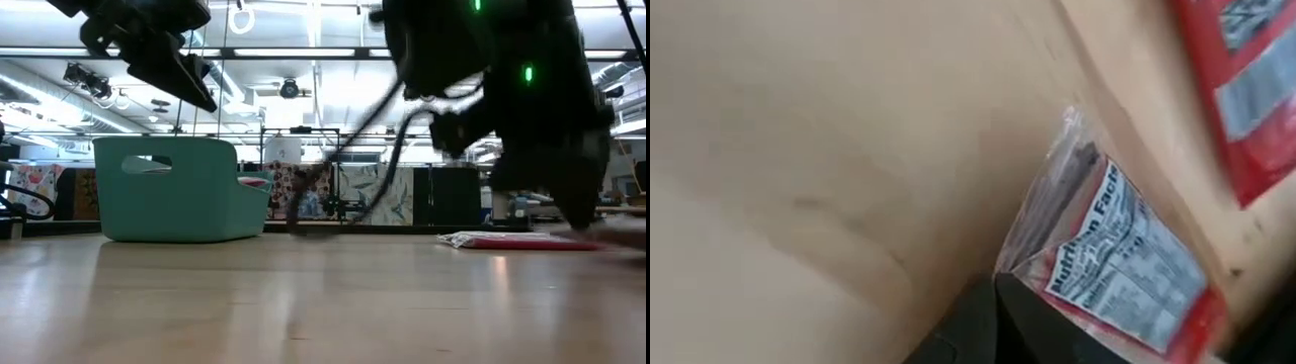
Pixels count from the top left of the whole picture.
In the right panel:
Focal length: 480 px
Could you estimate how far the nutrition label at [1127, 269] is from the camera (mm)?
160 millimetres
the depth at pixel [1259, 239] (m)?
0.239 metres
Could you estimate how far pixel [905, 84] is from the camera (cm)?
11.1 centimetres
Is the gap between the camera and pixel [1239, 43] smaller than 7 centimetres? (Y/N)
N
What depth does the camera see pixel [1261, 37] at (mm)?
159 millimetres
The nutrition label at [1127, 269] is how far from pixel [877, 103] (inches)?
4.0 inches
